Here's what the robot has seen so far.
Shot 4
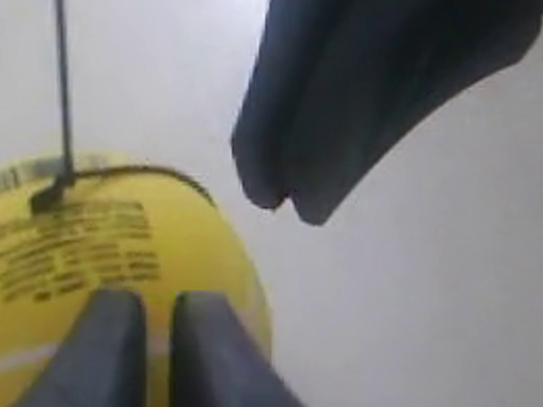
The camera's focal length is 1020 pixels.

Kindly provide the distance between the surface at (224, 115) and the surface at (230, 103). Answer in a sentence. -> The distance of the surface at (224, 115) from the surface at (230, 103) is about 0.8 cm.
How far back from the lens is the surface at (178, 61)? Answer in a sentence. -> The surface at (178, 61) is at a depth of 44.5 cm.
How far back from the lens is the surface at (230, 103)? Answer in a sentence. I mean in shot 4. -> The surface at (230, 103) lies at roughly 42.3 cm from the camera.
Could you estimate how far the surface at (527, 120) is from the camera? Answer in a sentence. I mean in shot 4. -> Relative to the camera, the surface at (527, 120) sits at a depth of 41.5 cm.
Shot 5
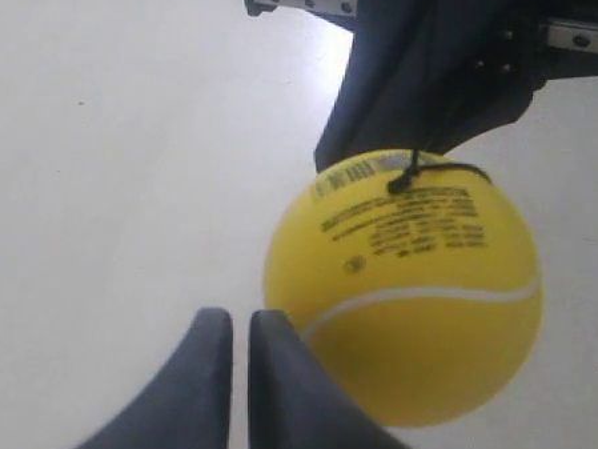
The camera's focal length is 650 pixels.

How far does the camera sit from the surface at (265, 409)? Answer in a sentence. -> The picture puts the surface at (265, 409) at a depth of 8.4 cm.
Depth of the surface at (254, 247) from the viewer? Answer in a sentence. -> The distance from the camera to the surface at (254, 247) is 35.2 cm.
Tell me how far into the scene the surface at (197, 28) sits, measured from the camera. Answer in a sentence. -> From the lens, the surface at (197, 28) is about 56.2 cm away.
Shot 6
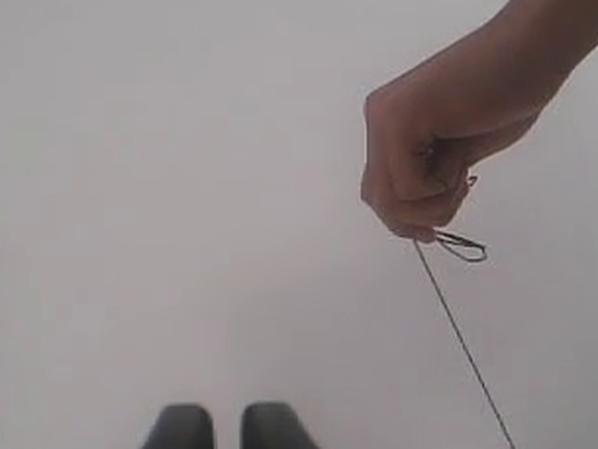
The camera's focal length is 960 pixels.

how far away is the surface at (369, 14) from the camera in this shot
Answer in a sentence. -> In this image, the depth of the surface at (369, 14) is roughly 33.9 cm.
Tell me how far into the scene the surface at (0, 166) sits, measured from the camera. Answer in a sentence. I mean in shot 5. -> Along the camera's viewing axis, the surface at (0, 166) is 41.1 cm out.
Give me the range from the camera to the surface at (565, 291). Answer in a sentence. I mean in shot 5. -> The distance between the camera and the surface at (565, 291) comes out to 33.0 cm.
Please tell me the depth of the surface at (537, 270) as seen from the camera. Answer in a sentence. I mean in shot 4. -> The surface at (537, 270) sits 35.7 cm from the camera.
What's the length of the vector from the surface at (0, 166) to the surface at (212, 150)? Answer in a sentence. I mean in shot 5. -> Taking depth into account, the surface at (0, 166) and the surface at (212, 150) are 13.7 cm apart.
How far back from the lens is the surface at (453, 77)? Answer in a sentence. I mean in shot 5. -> The range from the camera to the surface at (453, 77) is 17.7 cm.
